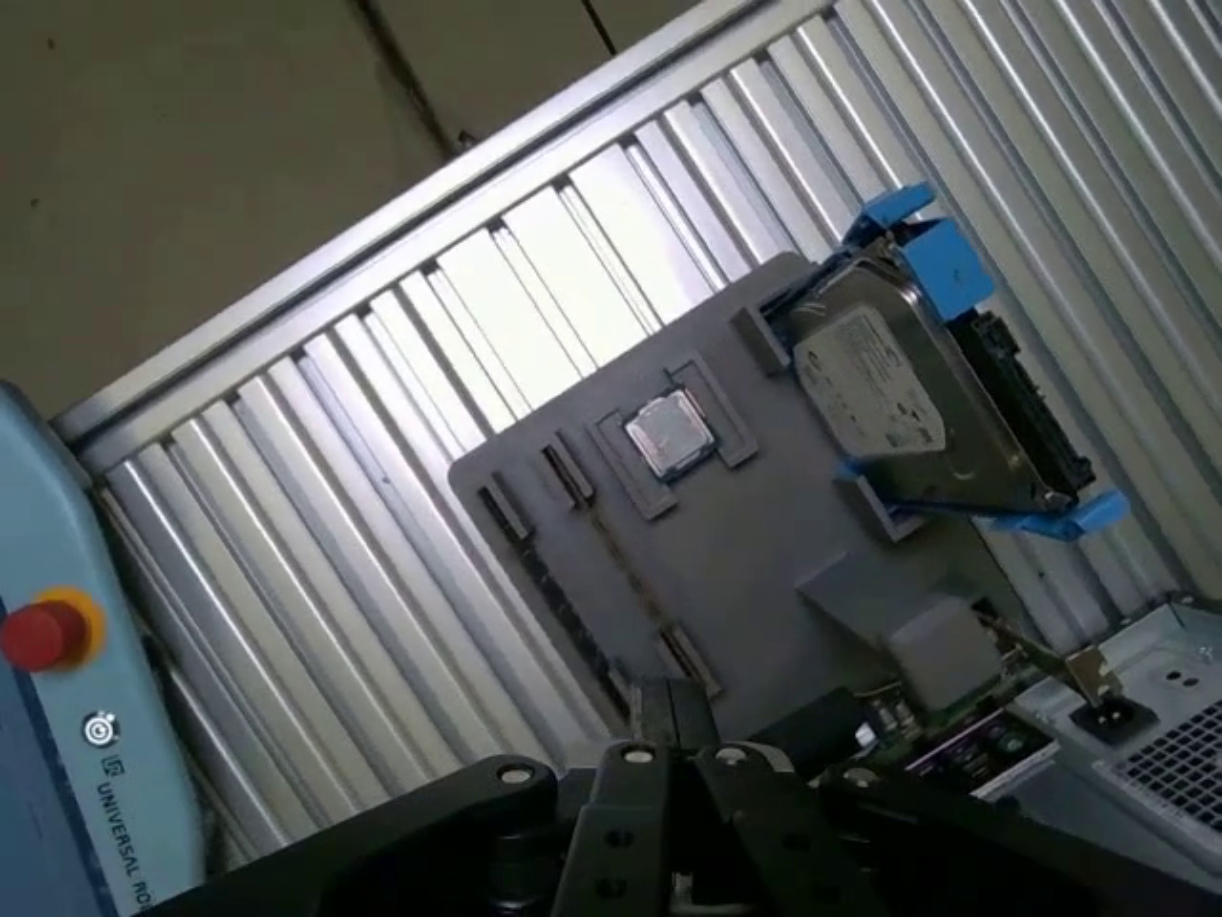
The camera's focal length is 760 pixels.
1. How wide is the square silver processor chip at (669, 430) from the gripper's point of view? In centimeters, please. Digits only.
3.4
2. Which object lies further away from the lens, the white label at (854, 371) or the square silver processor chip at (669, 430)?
square silver processor chip
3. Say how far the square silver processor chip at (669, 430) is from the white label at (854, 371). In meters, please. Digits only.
0.096
